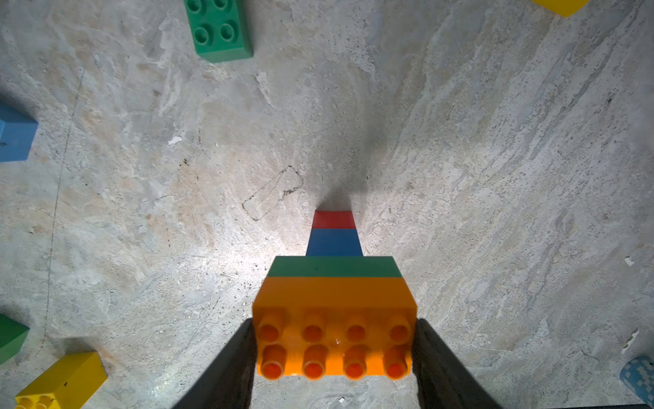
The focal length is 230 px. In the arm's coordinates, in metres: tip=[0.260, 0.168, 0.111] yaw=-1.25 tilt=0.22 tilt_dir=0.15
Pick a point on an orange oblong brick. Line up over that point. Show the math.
Orange oblong brick: at (334, 329)
Going straight down, the gripper lands at: (334, 333)
Error right in the image ≈ 0.000 m
Error up in the image ≈ 0.005 m
Image right, in the arm's axes = (cos(yaw), sin(yaw)) = (cos(-1.25), sin(-1.25)) = (0.315, -0.949)
Image up, in the arm's axes = (-sin(yaw), cos(yaw)) = (0.949, 0.315)
Move = error right × image right + error up × image up = 0.000 × (0.315, -0.949) + 0.005 × (0.949, 0.315) = (0.005, 0.002) m
Target = tip + move = (0.260, 0.168) + (0.005, 0.002) = (0.265, 0.170) m
Distance to move = √(0.005² + 0.002²) = 0.005 m
Lined up before the move (within 0.02 m)? 0.005 < 0.02, so yes
